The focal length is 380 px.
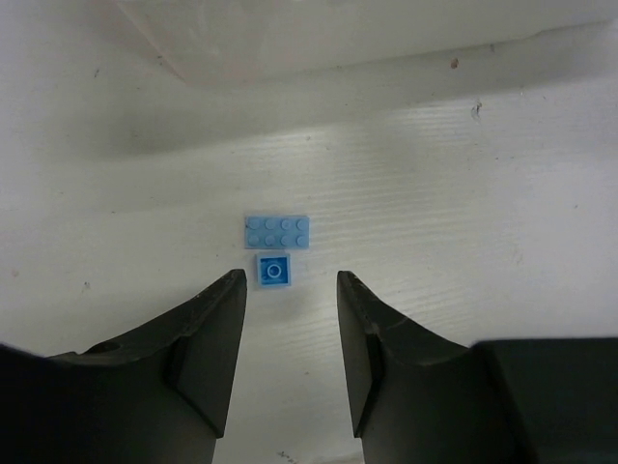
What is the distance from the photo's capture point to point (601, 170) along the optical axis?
0.22 meters

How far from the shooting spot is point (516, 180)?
212mm

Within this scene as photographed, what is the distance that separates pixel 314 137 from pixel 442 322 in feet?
0.40

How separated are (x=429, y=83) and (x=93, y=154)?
172 mm

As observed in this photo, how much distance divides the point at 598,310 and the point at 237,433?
221mm

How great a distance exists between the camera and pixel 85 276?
17.7 cm

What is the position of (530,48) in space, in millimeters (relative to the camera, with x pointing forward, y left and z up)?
(209, -123, 105)

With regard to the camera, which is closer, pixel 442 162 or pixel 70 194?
pixel 70 194

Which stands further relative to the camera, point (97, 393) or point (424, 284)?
point (424, 284)

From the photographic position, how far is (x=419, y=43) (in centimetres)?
17.5

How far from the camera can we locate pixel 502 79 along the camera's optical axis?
8.15 inches

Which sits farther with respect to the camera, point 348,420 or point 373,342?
point 348,420

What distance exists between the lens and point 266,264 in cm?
18.7

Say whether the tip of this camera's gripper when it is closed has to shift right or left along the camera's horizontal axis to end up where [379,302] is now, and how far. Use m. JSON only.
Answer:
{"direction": "right", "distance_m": 0.025}

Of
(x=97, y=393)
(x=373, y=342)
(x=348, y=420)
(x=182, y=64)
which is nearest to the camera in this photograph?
(x=97, y=393)

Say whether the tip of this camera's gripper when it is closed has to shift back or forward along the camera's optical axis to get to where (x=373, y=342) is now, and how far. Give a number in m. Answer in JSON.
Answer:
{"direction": "back", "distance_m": 0.072}

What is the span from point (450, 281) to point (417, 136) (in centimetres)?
8.1

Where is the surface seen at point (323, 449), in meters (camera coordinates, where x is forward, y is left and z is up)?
(0.201, -0.006, -0.113)

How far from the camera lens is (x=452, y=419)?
4.1 centimetres

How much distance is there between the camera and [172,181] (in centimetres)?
18.1

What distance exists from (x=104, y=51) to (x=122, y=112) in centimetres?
2.8

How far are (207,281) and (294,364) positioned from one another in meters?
0.06

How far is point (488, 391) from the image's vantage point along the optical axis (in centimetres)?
3.3

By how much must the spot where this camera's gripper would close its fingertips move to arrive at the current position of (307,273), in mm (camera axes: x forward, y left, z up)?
(45, -4, -2)

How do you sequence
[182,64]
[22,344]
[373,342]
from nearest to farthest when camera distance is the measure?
[373,342], [182,64], [22,344]

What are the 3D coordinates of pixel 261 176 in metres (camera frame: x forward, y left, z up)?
(0.188, 0.025, 0.030)

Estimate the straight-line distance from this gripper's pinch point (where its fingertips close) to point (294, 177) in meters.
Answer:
0.06
